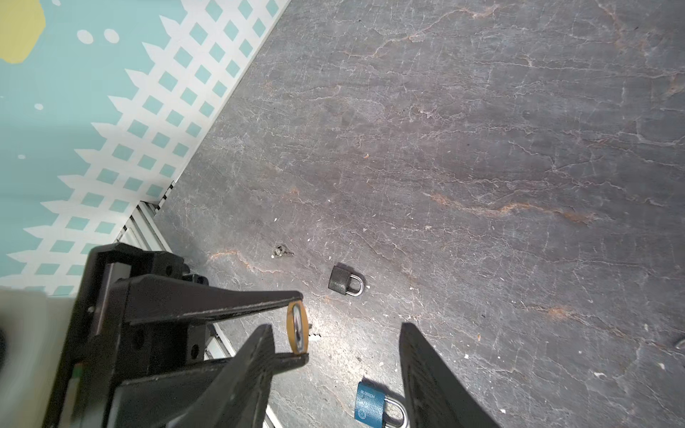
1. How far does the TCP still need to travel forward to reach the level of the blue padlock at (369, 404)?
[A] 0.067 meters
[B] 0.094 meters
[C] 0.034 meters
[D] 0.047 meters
[B] 0.094 meters
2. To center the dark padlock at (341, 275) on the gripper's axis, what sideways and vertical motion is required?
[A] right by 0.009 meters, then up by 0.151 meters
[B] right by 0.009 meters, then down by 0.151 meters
[B] right by 0.009 meters, then down by 0.151 meters
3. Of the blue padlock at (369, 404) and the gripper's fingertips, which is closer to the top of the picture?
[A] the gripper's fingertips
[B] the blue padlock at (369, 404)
[A] the gripper's fingertips
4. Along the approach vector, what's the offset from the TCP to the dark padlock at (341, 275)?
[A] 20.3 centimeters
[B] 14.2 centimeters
[A] 20.3 centimeters
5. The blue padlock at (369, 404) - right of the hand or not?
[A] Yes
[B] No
[A] Yes
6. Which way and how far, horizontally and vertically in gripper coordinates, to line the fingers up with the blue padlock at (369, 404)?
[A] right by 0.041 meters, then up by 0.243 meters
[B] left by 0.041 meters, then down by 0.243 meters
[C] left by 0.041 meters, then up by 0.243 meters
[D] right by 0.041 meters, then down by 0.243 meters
[D] right by 0.041 meters, then down by 0.243 meters
